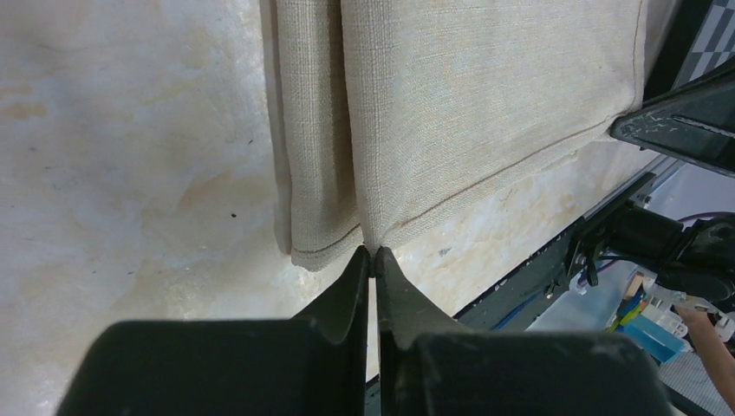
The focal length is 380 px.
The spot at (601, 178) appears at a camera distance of 382 mm.
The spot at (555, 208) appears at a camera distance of 335 mm.
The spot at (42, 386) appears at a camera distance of 118 mm.
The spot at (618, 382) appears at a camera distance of 30 mm.
